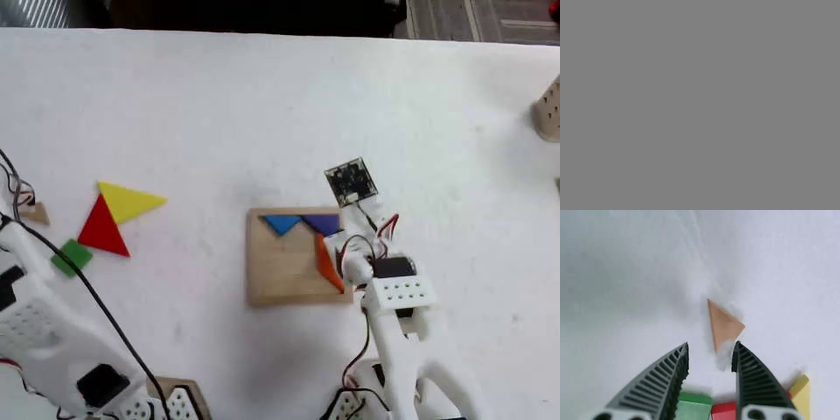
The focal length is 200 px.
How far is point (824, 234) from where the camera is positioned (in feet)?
0.440

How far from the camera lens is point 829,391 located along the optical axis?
0.537 feet

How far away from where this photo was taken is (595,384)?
14.9 centimetres

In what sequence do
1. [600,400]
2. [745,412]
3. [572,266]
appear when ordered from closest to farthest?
[745,412] → [572,266] → [600,400]

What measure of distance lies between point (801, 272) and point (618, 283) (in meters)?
0.122

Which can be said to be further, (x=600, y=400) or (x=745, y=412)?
(x=600, y=400)

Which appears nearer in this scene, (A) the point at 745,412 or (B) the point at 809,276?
(A) the point at 745,412

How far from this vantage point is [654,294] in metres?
0.133

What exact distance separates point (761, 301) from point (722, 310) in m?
0.028

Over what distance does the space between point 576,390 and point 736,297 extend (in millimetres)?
137

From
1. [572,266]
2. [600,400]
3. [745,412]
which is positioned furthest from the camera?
[600,400]

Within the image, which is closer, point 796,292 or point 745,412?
point 745,412

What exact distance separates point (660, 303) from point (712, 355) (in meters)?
0.054

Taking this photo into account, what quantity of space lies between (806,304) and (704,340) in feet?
0.250

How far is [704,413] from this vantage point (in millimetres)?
158

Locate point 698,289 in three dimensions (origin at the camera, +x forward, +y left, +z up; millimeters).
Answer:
(134, -2, 16)

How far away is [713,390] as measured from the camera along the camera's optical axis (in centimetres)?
15.7

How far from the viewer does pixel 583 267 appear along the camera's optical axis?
125 millimetres

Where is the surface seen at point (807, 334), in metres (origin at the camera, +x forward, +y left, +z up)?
(0.147, -0.083, -0.016)

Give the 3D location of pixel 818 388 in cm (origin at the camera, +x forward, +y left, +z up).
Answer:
(16.2, -10.0, -6.2)

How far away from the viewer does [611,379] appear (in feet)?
0.487

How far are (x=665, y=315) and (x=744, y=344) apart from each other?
0.061m

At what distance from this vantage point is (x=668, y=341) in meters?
0.142
